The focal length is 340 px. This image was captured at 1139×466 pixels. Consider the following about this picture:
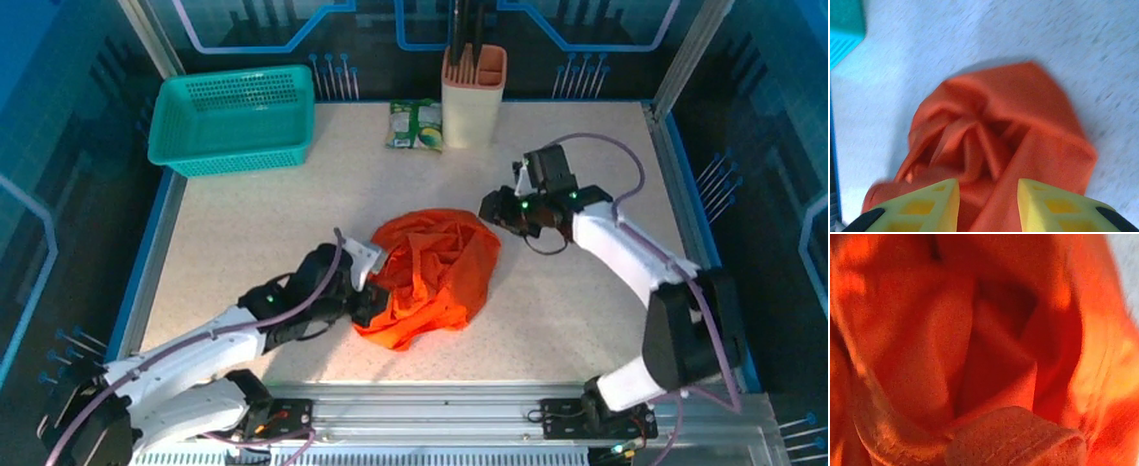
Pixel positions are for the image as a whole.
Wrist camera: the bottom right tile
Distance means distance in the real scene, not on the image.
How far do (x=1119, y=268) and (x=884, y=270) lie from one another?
199mm

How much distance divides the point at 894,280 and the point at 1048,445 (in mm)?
153

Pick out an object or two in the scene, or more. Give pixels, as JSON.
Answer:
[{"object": "t-shirt", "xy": [938, 339]}]

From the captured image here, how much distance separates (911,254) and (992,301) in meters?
0.057

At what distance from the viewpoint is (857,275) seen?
17.8 cm

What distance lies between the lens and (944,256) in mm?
220

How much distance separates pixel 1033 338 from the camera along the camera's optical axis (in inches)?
7.64

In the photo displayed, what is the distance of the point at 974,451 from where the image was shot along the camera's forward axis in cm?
6.6

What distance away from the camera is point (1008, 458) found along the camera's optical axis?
0.209 ft

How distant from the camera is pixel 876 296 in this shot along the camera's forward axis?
0.591 ft

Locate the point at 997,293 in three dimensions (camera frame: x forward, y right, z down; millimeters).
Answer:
(214, 8, -35)

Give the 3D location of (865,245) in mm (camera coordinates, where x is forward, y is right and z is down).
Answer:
(185, -63, -56)

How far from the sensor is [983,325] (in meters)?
0.199

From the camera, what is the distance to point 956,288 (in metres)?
0.206
